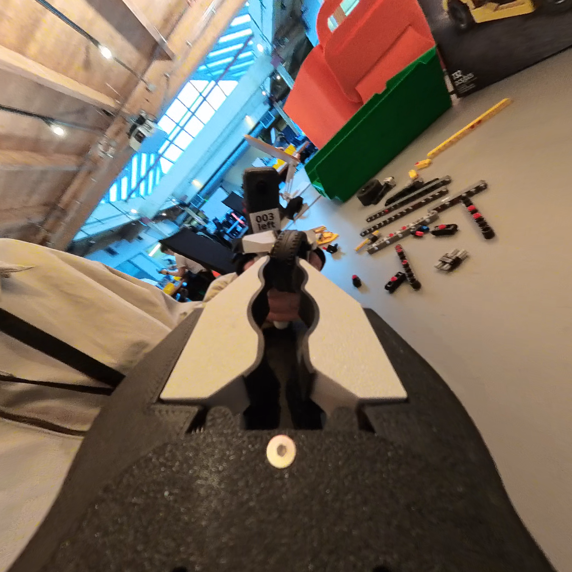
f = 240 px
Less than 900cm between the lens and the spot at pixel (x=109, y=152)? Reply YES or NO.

YES

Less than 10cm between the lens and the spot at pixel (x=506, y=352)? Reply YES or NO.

NO

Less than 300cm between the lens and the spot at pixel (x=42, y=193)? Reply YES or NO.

NO

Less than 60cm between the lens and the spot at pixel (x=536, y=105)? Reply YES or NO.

YES

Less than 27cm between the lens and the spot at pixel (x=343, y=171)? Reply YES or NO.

NO

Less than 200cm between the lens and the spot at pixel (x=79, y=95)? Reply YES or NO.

NO

